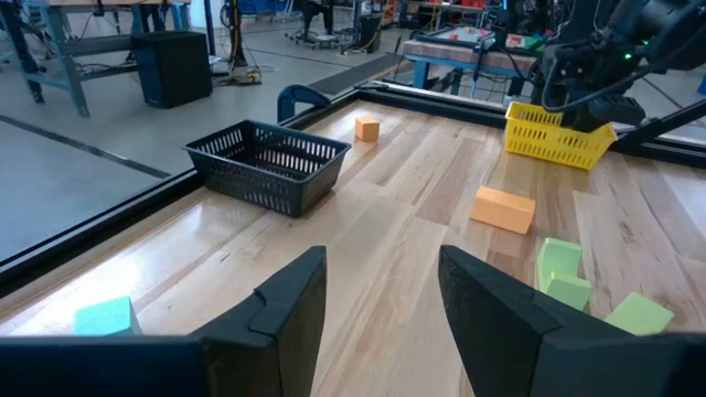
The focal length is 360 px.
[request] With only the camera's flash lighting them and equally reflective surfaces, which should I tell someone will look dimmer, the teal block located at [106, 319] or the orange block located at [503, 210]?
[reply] the orange block
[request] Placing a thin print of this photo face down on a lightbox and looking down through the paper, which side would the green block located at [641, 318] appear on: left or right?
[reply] left
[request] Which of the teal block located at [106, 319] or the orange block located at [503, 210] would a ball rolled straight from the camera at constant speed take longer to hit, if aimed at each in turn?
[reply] the orange block
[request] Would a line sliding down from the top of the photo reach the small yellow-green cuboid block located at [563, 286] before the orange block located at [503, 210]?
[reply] no
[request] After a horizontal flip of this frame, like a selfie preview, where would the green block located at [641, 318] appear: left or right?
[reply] left
